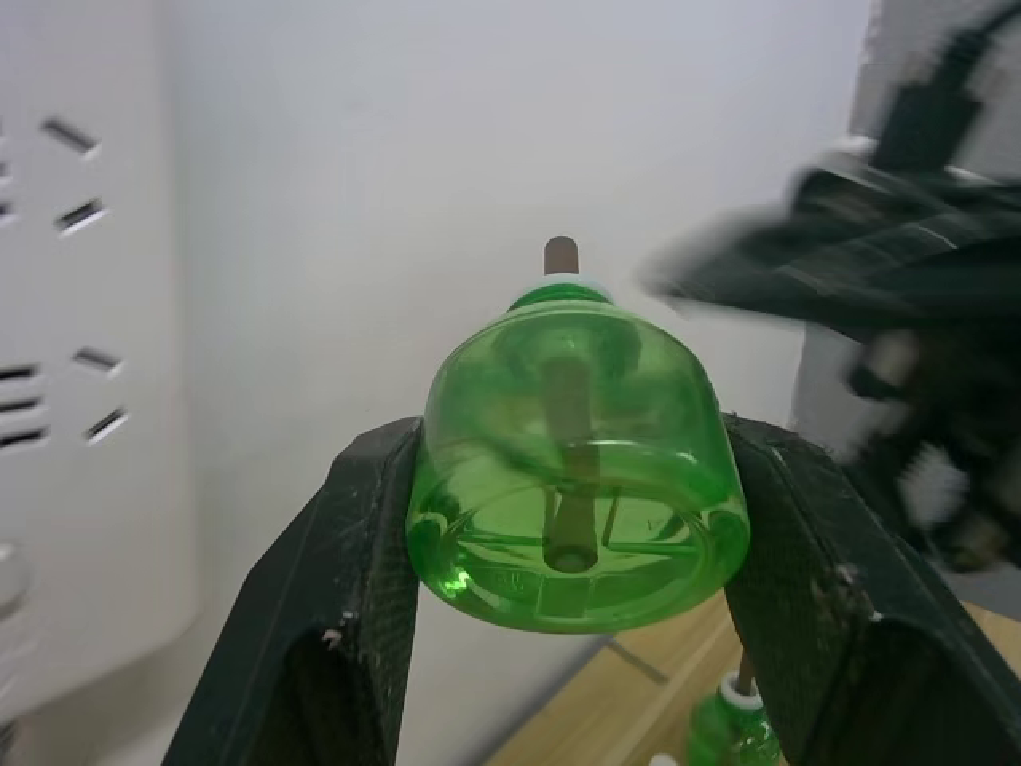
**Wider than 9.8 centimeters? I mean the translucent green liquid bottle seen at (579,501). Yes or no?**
No.

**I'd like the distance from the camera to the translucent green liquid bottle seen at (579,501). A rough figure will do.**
Roughly 7 centimeters from the viewpoint.

